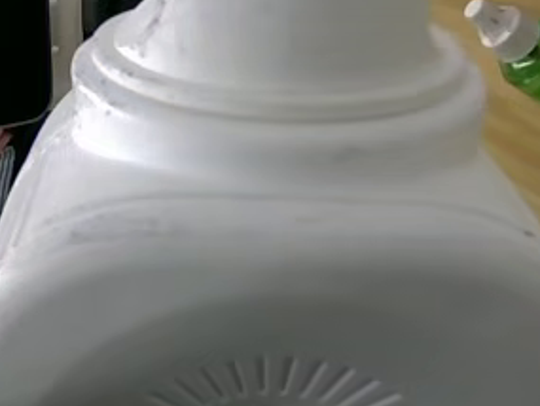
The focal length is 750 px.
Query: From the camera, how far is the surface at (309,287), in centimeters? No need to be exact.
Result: Approx. 6 cm
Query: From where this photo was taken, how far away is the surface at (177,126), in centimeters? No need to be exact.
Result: Approx. 6 cm
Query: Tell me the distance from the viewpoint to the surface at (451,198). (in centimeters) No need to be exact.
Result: Approx. 6 cm
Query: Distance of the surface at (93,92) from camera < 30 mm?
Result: No
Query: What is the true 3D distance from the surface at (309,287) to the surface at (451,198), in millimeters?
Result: Approx. 15 mm
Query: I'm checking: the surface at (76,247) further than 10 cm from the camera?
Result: No
